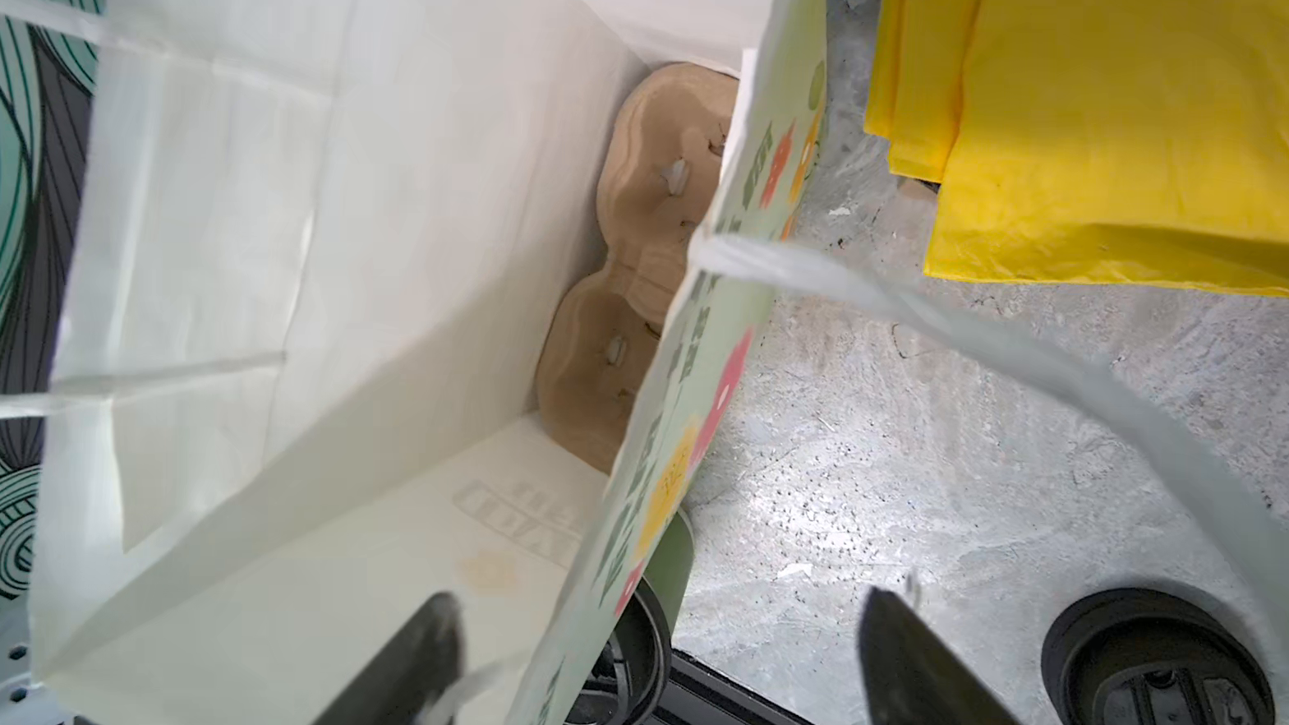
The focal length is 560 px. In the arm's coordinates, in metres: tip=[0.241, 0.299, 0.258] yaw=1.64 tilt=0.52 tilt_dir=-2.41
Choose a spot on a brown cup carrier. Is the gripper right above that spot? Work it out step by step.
Brown cup carrier: pixel (671, 127)
Going straight down, the gripper lands at: (794, 371)
Offset right in the picture ≈ -0.063 m
Offset up in the picture ≈ 0.130 m
Picture right, in the arm's axes = (cos(yaw), sin(yaw)) = (cos(1.64), sin(1.64)) = (-0.069, 0.998)
Picture up, in the arm's axes = (-sin(yaw), cos(yaw)) = (-0.998, -0.069)
Move = offset right × picture right + offset up × picture up = -0.063 × (-0.069, 0.998) + 0.130 × (-0.998, -0.069) = (-0.125, -0.072) m
Target = tip + move = (0.241, 0.299) + (-0.125, -0.072) = (0.116, 0.227) m
Length of the move = √((-0.125)² + (-0.072)²) = 0.144 m
Lined up (within 0.02 m)? 0.144 ≥ 0.02, so no
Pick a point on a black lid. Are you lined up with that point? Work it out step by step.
Black lid: pixel (1158, 690)
Going straight down, the gripper lands at: (794, 371)
Offset right in the picture ≈ 0.172 m
Offset up in the picture ≈ -0.131 m
Picture right, in the arm's axes = (cos(yaw), sin(yaw)) = (cos(1.64), sin(1.64)) = (-0.069, 0.998)
Picture up, in the arm's axes = (-sin(yaw), cos(yaw)) = (-0.998, -0.069)
Move = offset right × picture right + offset up × picture up = 0.172 × (-0.069, 0.998) + (-0.131) × (-0.998, -0.069) = (0.119, 0.181) m
Target = tip + move = (0.241, 0.299) + (0.119, 0.181) = (0.360, 0.480) m
Length of the move = √(0.119² + 0.181²) = 0.217 m
Lined up (within 0.02 m)? 0.217 ≥ 0.02, so no
